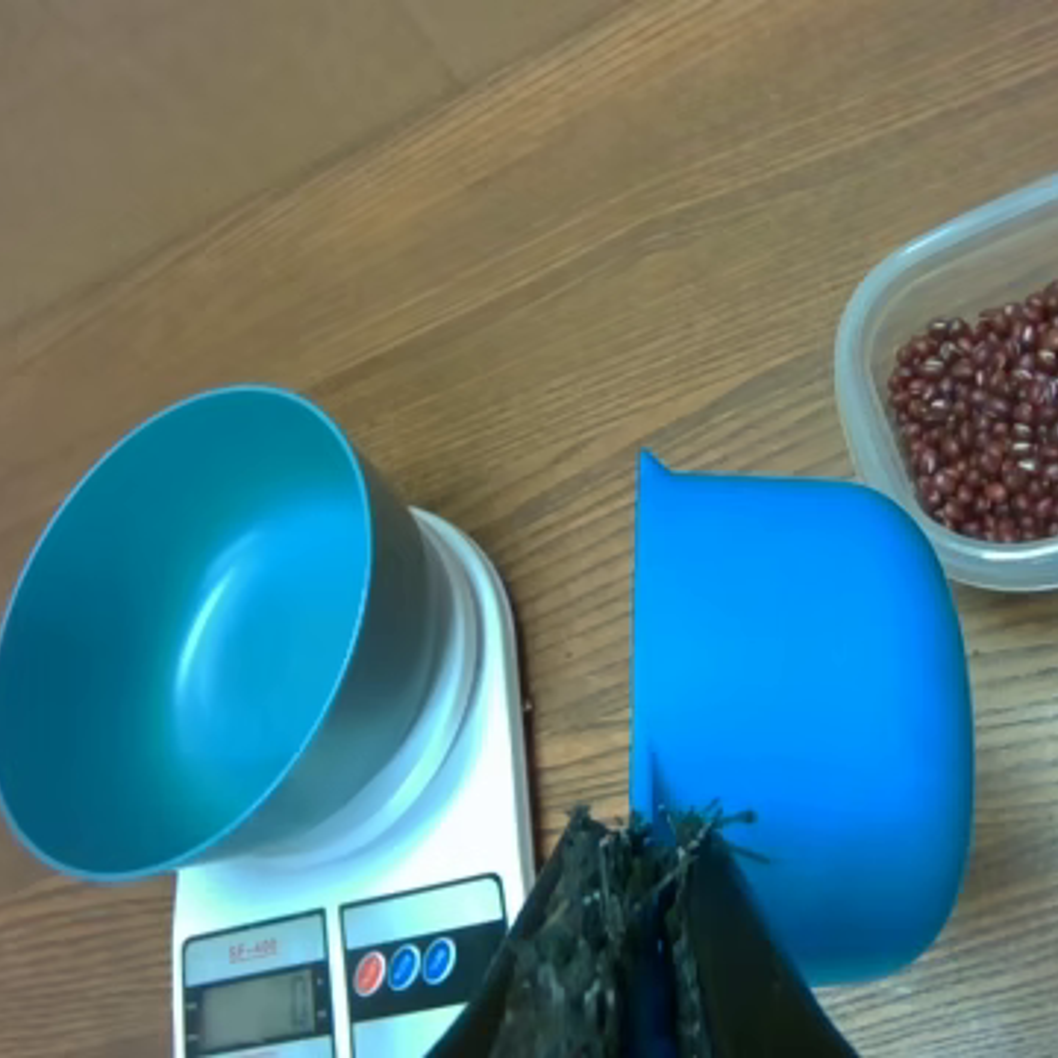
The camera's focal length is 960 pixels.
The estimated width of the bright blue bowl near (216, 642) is 165 millimetres.
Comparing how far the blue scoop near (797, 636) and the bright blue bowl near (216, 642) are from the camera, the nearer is the blue scoop.
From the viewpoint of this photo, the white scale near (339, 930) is 337 millimetres away.
